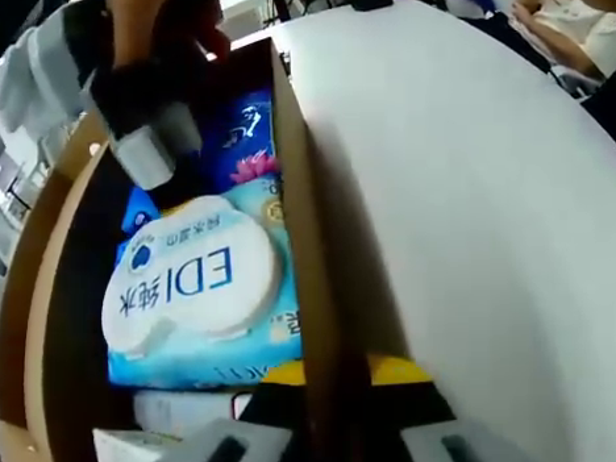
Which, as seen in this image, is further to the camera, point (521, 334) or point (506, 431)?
point (521, 334)

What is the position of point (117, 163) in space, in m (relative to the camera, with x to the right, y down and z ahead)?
(-0.162, -0.055, 0.188)

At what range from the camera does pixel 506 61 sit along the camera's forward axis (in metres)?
0.230

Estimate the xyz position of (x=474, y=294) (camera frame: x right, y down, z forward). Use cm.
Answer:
(9.0, 3.5, 12.9)

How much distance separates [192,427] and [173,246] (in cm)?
9.4

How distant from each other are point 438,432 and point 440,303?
0.305ft

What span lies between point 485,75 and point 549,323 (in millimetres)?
262

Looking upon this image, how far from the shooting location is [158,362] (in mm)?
106

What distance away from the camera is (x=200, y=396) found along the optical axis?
0.115m

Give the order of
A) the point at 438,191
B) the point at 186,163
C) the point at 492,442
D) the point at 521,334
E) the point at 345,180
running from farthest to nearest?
1. the point at 345,180
2. the point at 438,191
3. the point at 186,163
4. the point at 521,334
5. the point at 492,442

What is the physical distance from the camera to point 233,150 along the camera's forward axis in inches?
6.38

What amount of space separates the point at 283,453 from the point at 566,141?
285 millimetres

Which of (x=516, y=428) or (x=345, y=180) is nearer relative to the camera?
(x=516, y=428)

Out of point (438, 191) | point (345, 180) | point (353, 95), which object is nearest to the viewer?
point (438, 191)

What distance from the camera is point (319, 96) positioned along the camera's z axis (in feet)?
0.893

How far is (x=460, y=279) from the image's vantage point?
136 millimetres

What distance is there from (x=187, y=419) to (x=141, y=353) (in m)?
0.042

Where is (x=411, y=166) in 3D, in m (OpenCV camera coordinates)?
(0.074, -0.047, 0.188)

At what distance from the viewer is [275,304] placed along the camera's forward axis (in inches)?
4.07

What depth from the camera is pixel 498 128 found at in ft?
0.595

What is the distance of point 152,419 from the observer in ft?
0.376

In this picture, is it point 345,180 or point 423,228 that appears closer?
point 423,228

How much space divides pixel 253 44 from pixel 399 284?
0.677 ft
